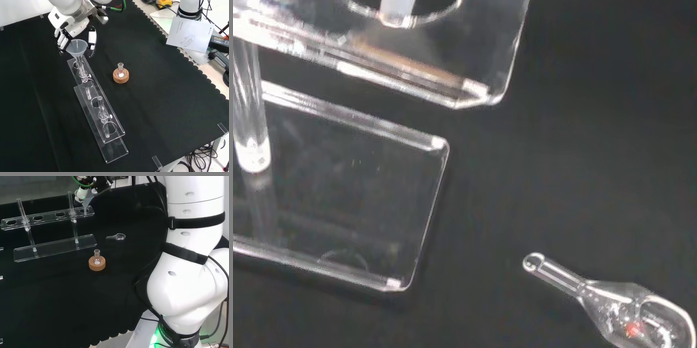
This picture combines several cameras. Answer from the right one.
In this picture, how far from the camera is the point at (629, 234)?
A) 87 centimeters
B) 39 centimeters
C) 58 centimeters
B)
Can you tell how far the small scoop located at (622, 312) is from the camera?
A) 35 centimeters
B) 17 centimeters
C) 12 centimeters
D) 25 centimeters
A)
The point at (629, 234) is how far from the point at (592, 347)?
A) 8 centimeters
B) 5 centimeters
A)
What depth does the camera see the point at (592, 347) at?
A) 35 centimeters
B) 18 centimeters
A)
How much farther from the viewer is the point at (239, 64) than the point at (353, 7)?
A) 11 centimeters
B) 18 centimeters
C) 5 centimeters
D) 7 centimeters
D)
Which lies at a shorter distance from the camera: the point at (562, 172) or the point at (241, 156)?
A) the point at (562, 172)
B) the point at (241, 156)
B)
